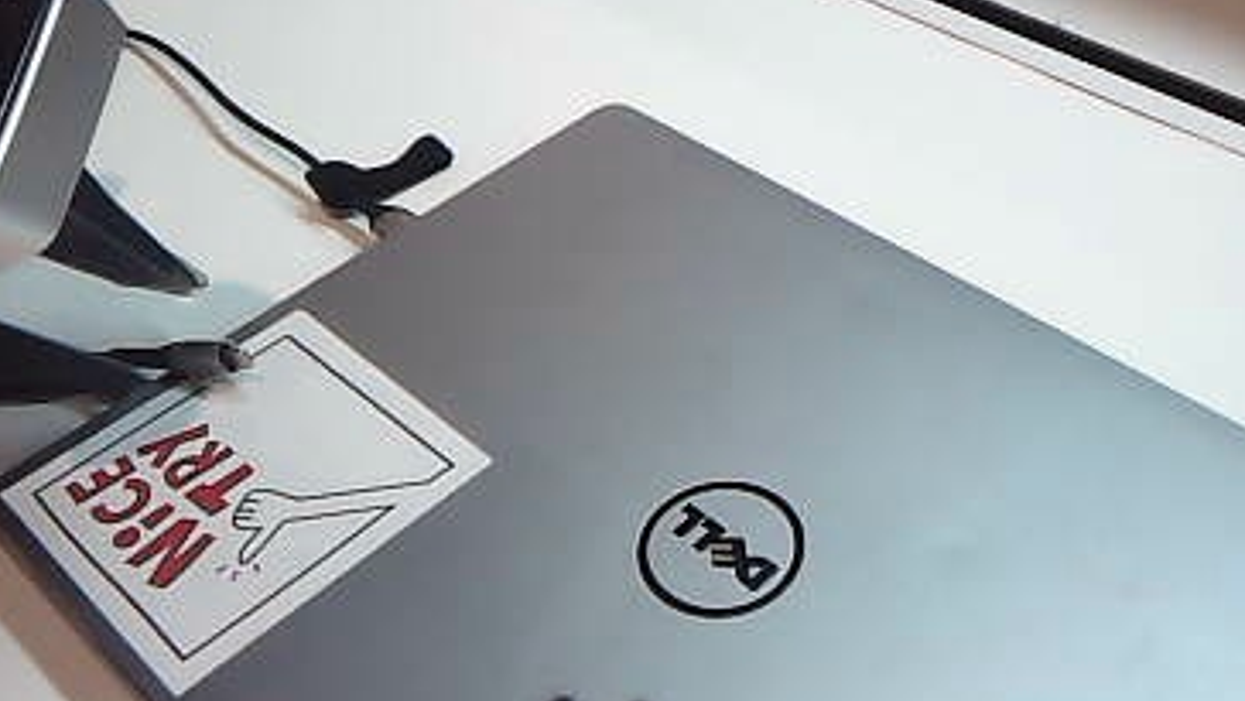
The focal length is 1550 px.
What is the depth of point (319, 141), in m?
0.553
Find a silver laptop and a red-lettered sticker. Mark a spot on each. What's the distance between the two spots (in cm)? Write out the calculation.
Silver laptop: at (1041, 682), depth ~ 33.8 cm
Red-lettered sticker: at (227, 504), depth ~ 39.2 cm
Gap across the image ~ 19.7 cm
Depth gap = 39.2 - 33.8 = 5.4 cm
Distance = sqrt(gap across the image**2 + depth gap**2) = sqrt(19.7**2 + 5.4**2) = 20.4 cm
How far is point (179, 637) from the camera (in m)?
0.361
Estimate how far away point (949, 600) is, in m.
0.357
